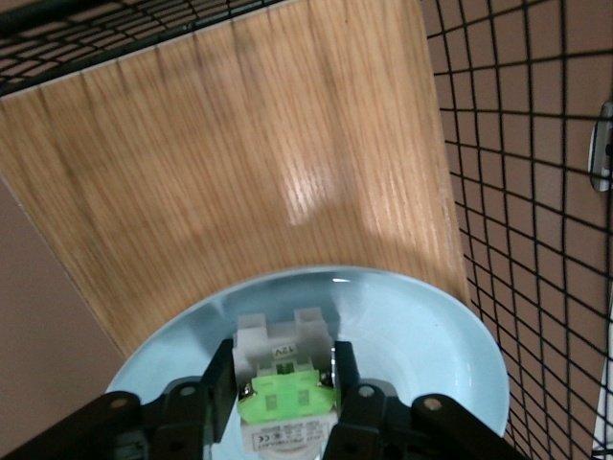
Say whether the button seen at (x=286, y=400) sits closer to the lens than the point at (x=47, y=377) does.
a: Yes
b: No
Answer: a
For the log: distance between the plate seen at (x=432, y=335) and the tray seen at (x=239, y=162)?
a: 4 inches
b: 9 inches
Answer: a
How far back from the point at (x=265, y=205) is the plate seen at (x=432, y=335) along the optical axis? Answer in inches.
Answer: 1 inch
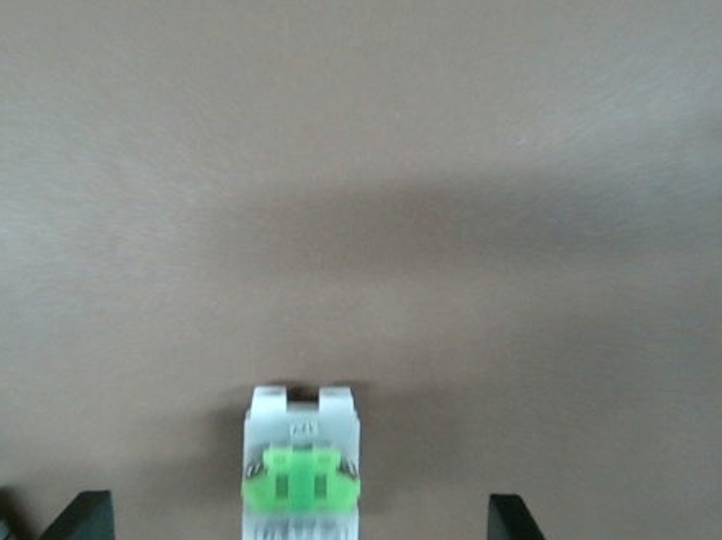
For the log: distance between the red button seen at (x=295, y=499) and the point at (x=575, y=535)?
a: 4 inches
b: 6 inches
c: 3 inches
Answer: a
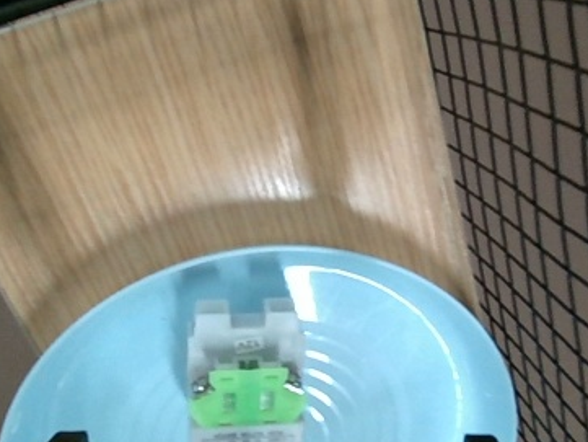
For the log: distance between the plate seen at (x=417, y=371) and the button seen at (x=248, y=402)?
a: 3 inches
b: 4 inches
Answer: a
